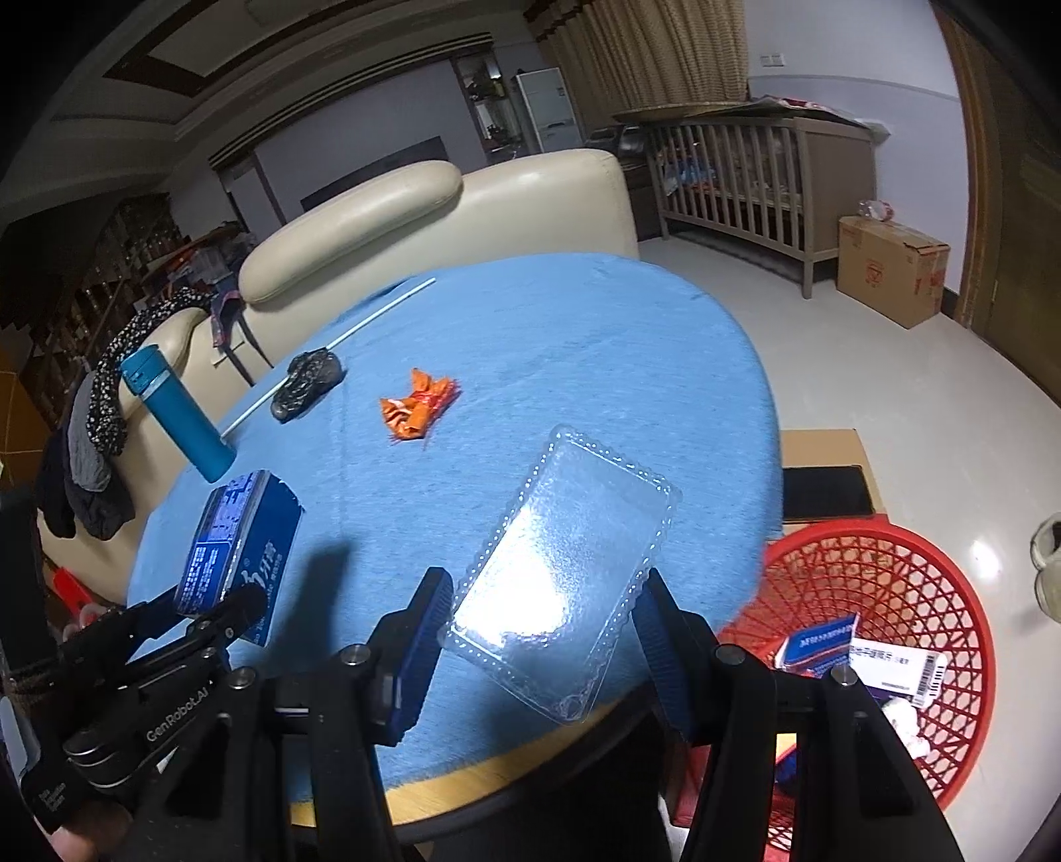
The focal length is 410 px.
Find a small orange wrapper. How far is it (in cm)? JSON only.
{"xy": [406, 417], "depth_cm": 36.1}
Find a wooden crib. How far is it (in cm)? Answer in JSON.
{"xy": [775, 184], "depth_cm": 123.1}
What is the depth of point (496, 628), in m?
0.101
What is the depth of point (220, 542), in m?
0.159
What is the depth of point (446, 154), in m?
3.320
